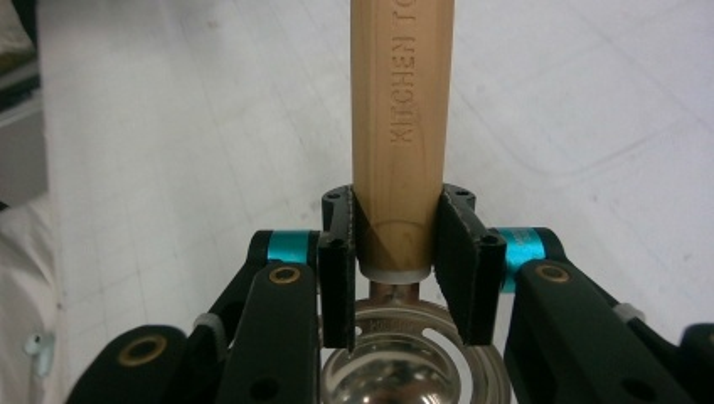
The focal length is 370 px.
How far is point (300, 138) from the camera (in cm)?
23.3
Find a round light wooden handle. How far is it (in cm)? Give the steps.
Location: (404, 127)
Endpoints: (352, 142), (445, 142)
Apparent span = 445 - 352 = 93 px
Physical span ≈ 2.3 cm
Distance = focal length × physical span / apparent span = 370 × 2.3 / 93 = 9.2 cm
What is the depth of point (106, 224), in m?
0.23
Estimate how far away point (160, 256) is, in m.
0.21
